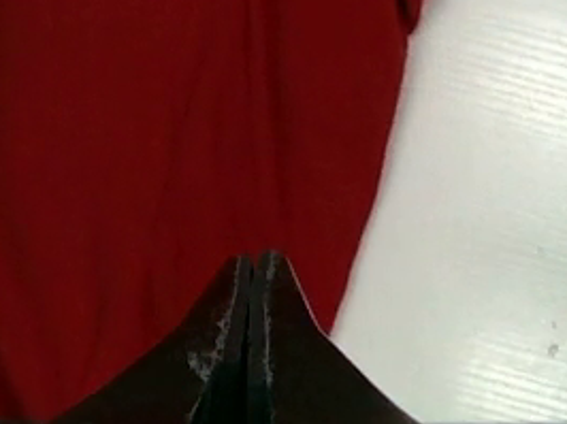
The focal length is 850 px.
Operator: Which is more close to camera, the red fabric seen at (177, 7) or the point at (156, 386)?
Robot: the point at (156, 386)
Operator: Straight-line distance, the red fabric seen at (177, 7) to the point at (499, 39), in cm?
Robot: about 14.7 centimetres
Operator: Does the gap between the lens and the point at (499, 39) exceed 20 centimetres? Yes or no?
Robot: yes
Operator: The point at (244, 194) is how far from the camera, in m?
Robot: about 0.394 metres
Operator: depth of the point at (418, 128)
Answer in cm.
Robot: about 38.3 centimetres
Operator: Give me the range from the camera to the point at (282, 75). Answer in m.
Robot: about 0.382 metres
